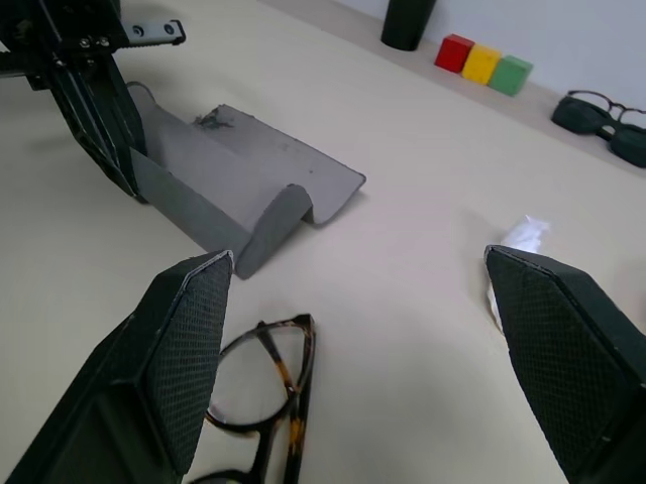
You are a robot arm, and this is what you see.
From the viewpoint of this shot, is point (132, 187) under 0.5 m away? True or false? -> True
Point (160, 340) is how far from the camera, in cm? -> Maybe 6.3 cm.
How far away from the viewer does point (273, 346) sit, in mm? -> Estimated at 187 mm.
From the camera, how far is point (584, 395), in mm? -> I'd estimate 64 mm.
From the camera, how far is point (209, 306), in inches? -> The camera is 3.4 in from point (209, 306).
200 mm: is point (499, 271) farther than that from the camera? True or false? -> False
